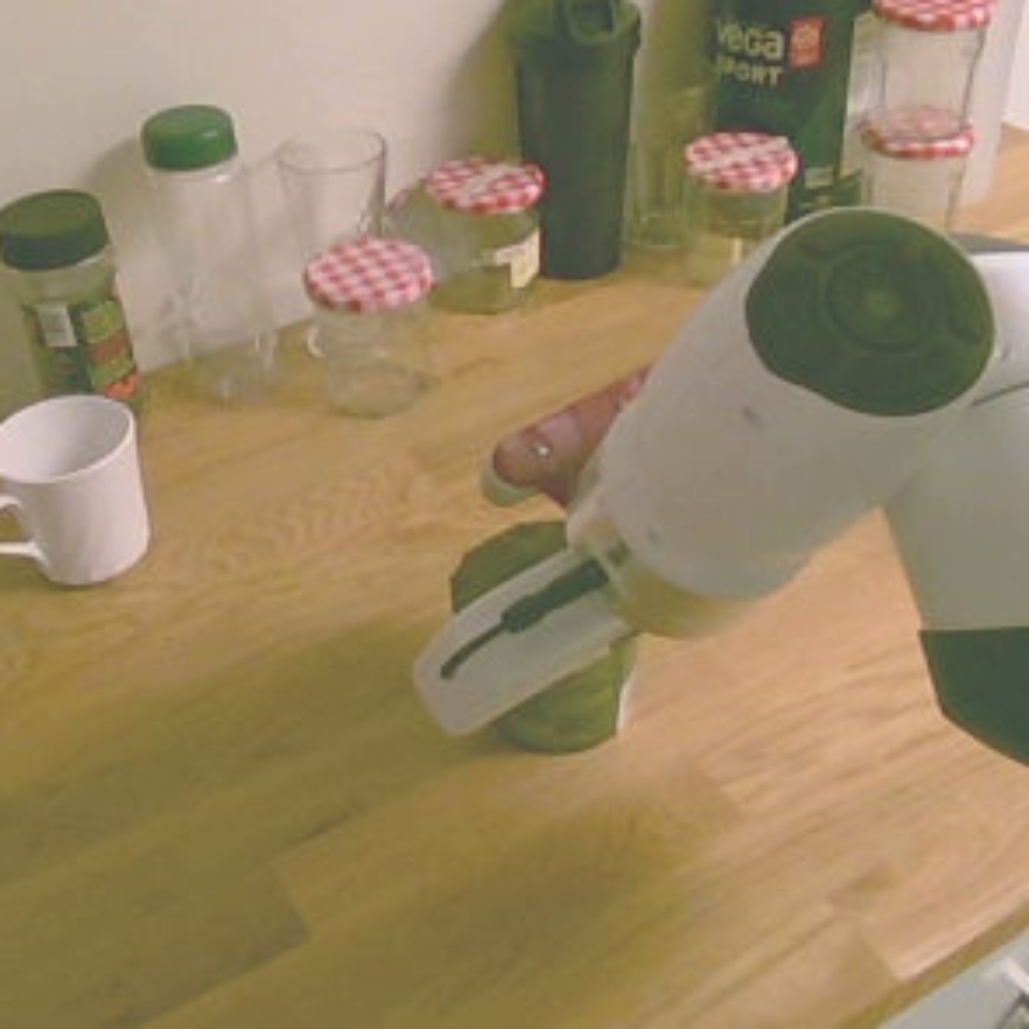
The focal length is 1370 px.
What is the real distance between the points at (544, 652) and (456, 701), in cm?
4.7
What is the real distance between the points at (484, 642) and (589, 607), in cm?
4.9
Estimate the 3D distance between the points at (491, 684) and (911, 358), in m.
0.207
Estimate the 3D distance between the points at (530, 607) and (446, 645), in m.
0.045
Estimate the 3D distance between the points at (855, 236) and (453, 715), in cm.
25.0
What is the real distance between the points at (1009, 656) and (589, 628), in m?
0.157
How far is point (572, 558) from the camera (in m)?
0.533
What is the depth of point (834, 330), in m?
0.388
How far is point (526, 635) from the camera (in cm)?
51.4
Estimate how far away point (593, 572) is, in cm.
51.2
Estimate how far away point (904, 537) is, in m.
0.467
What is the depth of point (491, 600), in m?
0.517
